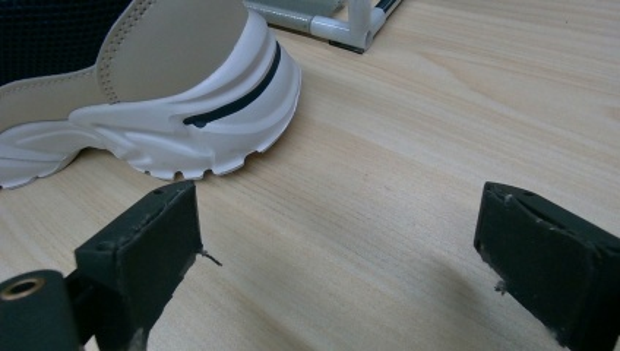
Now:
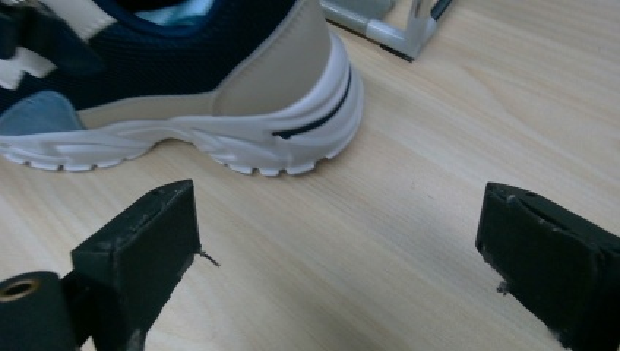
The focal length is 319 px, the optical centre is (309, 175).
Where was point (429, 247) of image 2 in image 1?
[387, 248]
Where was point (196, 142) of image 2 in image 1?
[109, 147]
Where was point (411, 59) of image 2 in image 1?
[361, 50]
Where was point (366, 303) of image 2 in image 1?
[305, 327]
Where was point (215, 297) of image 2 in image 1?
hidden
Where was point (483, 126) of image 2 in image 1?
[445, 107]
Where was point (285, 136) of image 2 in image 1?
[200, 125]
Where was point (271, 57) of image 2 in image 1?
[153, 15]
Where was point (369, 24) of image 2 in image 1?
[312, 20]
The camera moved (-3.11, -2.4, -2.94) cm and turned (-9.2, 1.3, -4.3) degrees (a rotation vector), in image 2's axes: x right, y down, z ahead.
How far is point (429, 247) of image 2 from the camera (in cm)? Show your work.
Match in image 1: (387, 248)
Lens distortion: small
With the camera's turn undone = (387, 248) rotated by (9.2, -1.3, 4.3) degrees = (374, 201)
Parallax in x = 374 - 429 = -55 px
Pixels from centre = 374 - 309 = 65 px
Depth = (focal length * move right - pixels from centre * move ahead) / parallax = (319 * (-3.11) - 65 * (-2.94)) / (-55) = (-992.09 - (-191.1)) / (-55) = -800.99 / (-55) = 14.6 cm
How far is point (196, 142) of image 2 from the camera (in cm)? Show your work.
Match in image 1: (109, 147)
Lens distortion: small
With the camera's turn undone = (109, 147) rotated by (9.2, -1.3, 4.3) degrees = (97, 77)
Parallax in x = 97 - 196 = -99 px
Pixels from centre = 97 - 309 = -212 px
Depth = (focal length * move right - pixels from centre * move ahead) / parallax = (319 * (-3.11) - (-212) * (-2.94)) / (-99) = (-992.09 - 623.28) / (-99) = -1615.37 / (-99) = 16.3 cm
